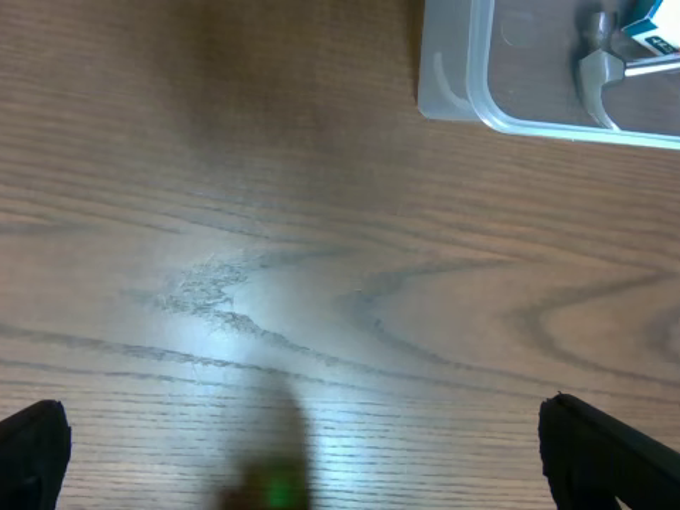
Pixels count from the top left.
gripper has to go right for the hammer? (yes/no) Yes.
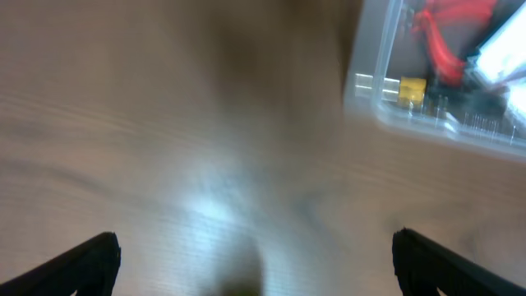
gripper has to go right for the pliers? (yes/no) Yes.
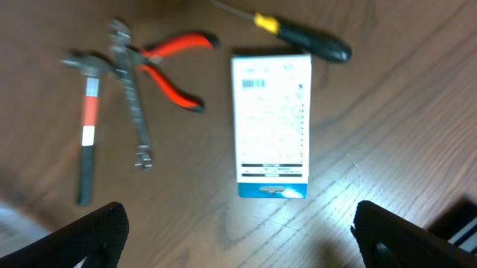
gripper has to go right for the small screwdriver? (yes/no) Yes.
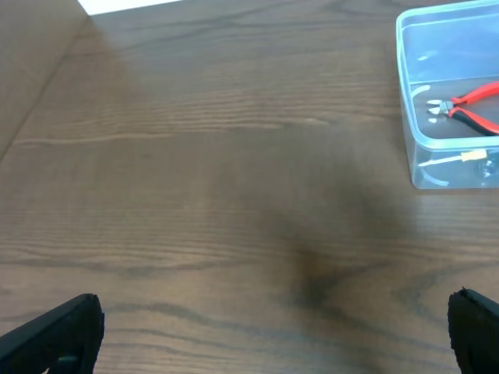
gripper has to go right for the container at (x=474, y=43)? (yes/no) Yes.
